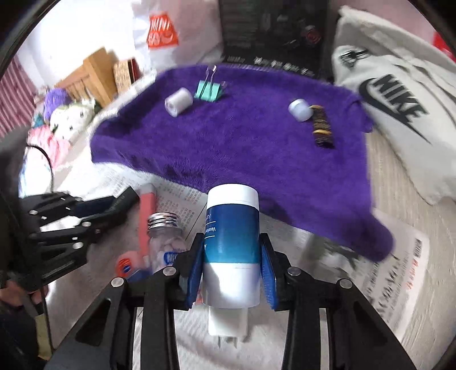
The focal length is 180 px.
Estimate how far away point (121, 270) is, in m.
0.120
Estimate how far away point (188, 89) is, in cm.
26.5
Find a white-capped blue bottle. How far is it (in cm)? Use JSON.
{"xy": [231, 271], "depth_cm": 8.9}
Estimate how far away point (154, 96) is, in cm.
25.4
